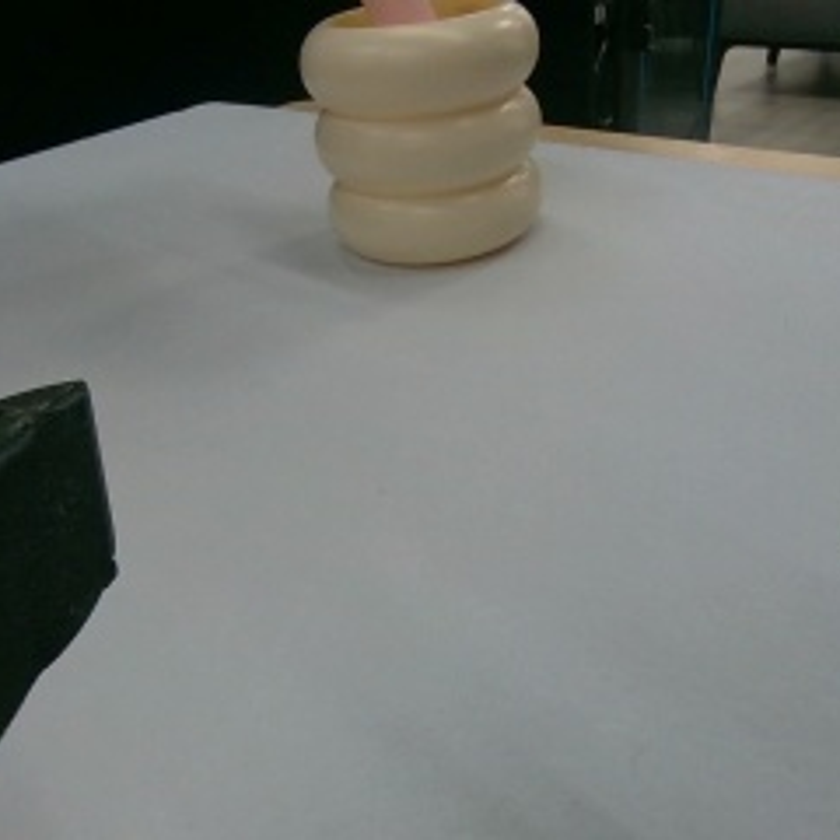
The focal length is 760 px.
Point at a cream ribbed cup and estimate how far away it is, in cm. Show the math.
Pixel: (428, 120)
Opposite edges: (321, 145), (540, 120)
Size in pixels = √((540 − 321)² + (145 − 120)²) = 220 px
Actual size ≈ 9.5 cm
Distance from the camera = focal length × actual size ÷ size in pixels = 760 × 9.5 ÷ 220 = 32.8 cm
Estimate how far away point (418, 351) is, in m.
0.285
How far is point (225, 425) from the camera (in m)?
0.257
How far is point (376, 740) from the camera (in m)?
0.156
